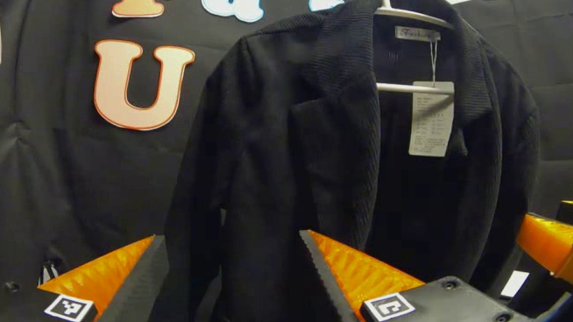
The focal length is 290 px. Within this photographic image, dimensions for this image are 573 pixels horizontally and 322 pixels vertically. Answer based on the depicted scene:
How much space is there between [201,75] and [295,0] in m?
0.51

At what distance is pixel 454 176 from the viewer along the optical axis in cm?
26.7

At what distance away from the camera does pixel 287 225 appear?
0.26m

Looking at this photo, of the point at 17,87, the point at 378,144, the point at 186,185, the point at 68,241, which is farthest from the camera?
the point at 68,241

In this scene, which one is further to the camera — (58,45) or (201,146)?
(58,45)

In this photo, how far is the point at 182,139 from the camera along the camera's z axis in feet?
2.67

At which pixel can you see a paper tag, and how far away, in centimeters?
(431, 117), 27.8 centimeters

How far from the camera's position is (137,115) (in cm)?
74.4

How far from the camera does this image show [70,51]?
0.63 m

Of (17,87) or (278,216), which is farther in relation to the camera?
(17,87)

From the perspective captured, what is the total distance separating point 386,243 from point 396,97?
19.4cm

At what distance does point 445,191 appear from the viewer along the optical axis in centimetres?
27.6

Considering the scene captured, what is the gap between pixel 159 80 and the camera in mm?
745

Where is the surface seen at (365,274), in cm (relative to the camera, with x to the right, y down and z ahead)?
(3.4, 5.4, 10.6)

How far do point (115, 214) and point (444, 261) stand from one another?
925 millimetres

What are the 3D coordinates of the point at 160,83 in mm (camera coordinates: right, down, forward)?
(-375, -258, 746)

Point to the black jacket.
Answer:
[338,158]

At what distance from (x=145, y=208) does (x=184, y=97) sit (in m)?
0.44

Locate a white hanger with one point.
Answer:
(404, 15)

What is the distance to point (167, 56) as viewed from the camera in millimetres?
733
